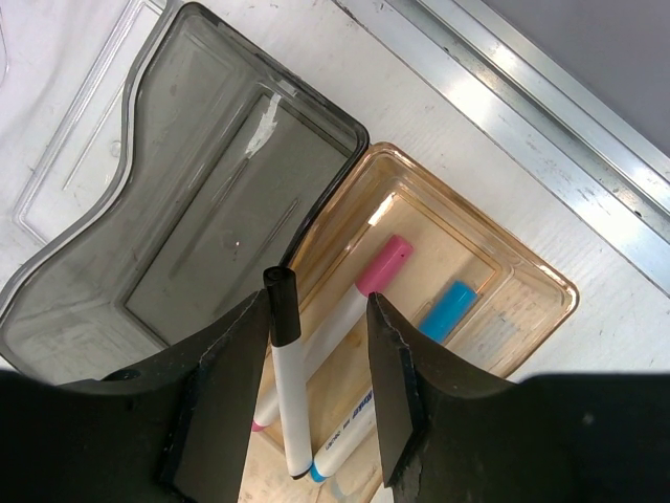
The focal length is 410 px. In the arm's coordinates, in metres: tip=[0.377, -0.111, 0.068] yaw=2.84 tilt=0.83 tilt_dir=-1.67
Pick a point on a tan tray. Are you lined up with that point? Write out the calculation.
Tan tray: pixel (389, 196)
Where the gripper would land if lowered straight down: (345, 282)
Offset right in the image ≈ 0.020 m
Offset up in the image ≈ 0.042 m
Image right, in the arm's axes = (cos(yaw), sin(yaw)) = (cos(2.84), sin(2.84)) = (-0.955, 0.297)
Image up, in the arm's axes = (-sin(yaw), cos(yaw)) = (-0.297, -0.955)
Move = offset right × image right + offset up × image up = 0.020 × (-0.955, 0.297) + 0.042 × (-0.297, -0.955) = (-0.032, -0.034) m
Target = tip + move = (0.377, -0.111) + (-0.032, -0.034) = (0.345, -0.145) m
Length of the move = √((-0.032)² + (-0.034)²) = 0.047 m
Lined up (within 0.02 m)? 0.047 ≥ 0.02, so no
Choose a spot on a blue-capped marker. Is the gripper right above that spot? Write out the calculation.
Blue-capped marker: pixel (454, 304)
Where the gripper would land if lowered straight down: (345, 282)
Offset right in the image ≈ 0.052 m
Offset up in the image ≈ -0.008 m
Image right, in the arm's axes = (cos(yaw), sin(yaw)) = (cos(2.84), sin(2.84)) = (-0.955, 0.297)
Image up, in the arm's axes = (-sin(yaw), cos(yaw)) = (-0.297, -0.955)
Move = offset right × image right + offset up × image up = 0.052 × (-0.955, 0.297) + (-0.008) × (-0.297, -0.955) = (-0.047, 0.023) m
Target = tip + move = (0.377, -0.111) + (-0.047, 0.023) = (0.330, -0.088) m
Length of the move = √((-0.047)² + 0.023²) = 0.052 m
Lined up (within 0.02 m)? 0.052 ≥ 0.02, so no
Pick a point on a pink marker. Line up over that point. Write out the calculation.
Pink marker: pixel (389, 261)
Where the gripper would land if lowered straight down: (345, 282)
Offset right in the image ≈ 0.022 m
Offset up in the image ≈ 0.012 m
Image right, in the arm's axes = (cos(yaw), sin(yaw)) = (cos(2.84), sin(2.84)) = (-0.955, 0.297)
Image up, in the arm's axes = (-sin(yaw), cos(yaw)) = (-0.297, -0.955)
Move = offset right × image right + offset up × image up = 0.022 × (-0.955, 0.297) + 0.012 × (-0.297, -0.955) = (-0.025, -0.005) m
Target = tip + move = (0.377, -0.111) + (-0.025, -0.005) = (0.352, -0.116) m
Length of the move = √((-0.025)² + (-0.005)²) = 0.025 m
Lined up before the move (within 0.02 m)? 0.025 ≥ 0.02, so no
